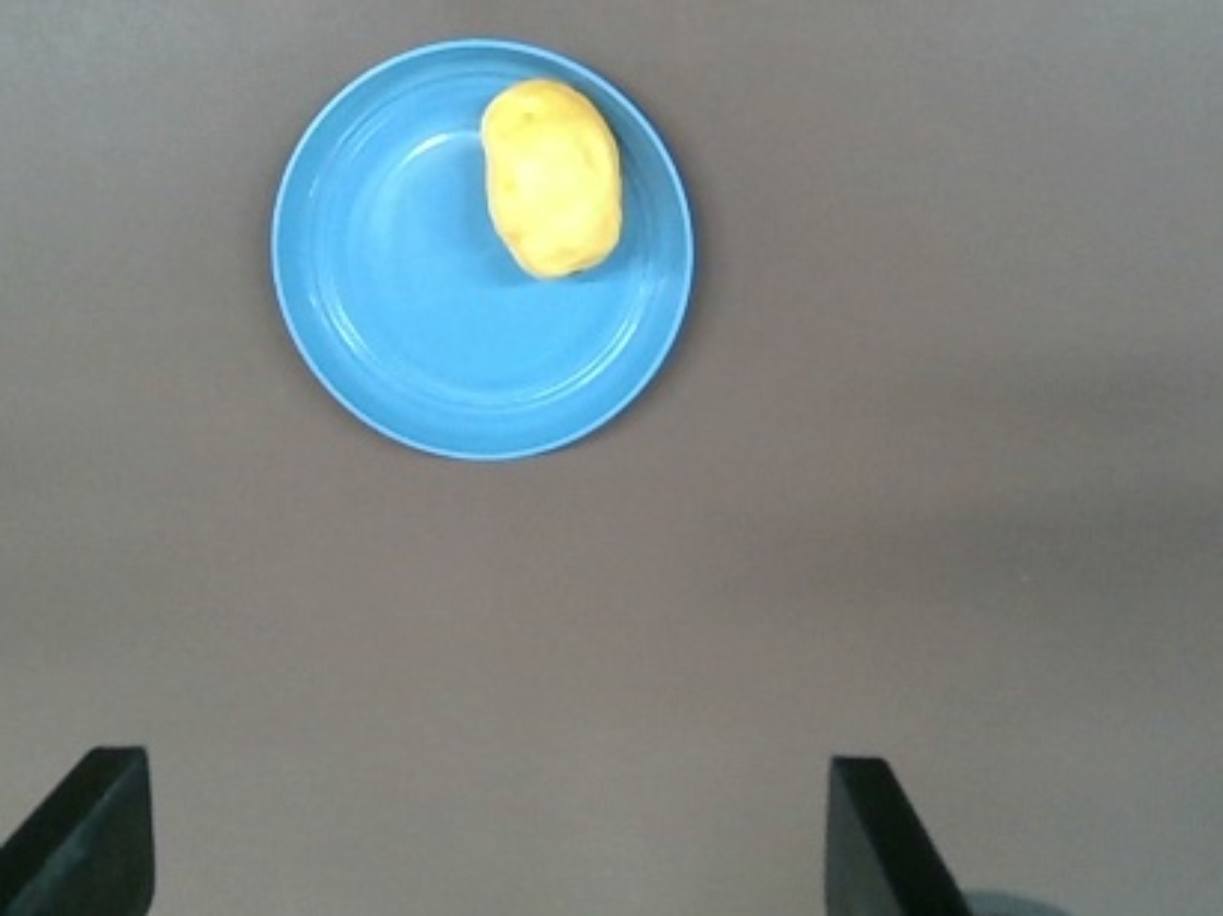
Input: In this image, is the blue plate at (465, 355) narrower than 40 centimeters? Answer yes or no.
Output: yes
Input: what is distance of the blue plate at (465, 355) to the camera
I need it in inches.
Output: In camera coordinates, the blue plate at (465, 355) has a depth of 22.6 inches.
